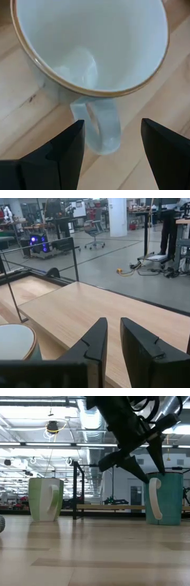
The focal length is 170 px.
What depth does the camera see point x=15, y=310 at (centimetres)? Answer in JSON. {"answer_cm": 49.3}
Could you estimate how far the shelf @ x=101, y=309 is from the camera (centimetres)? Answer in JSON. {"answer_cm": 36.7}
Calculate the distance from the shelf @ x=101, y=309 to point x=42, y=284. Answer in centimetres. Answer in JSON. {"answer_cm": 38.1}
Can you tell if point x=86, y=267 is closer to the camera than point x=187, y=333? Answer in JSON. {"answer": false}
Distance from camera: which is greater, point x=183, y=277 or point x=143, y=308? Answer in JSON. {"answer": "point x=183, y=277"}
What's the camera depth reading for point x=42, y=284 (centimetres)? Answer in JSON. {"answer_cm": 67.1}
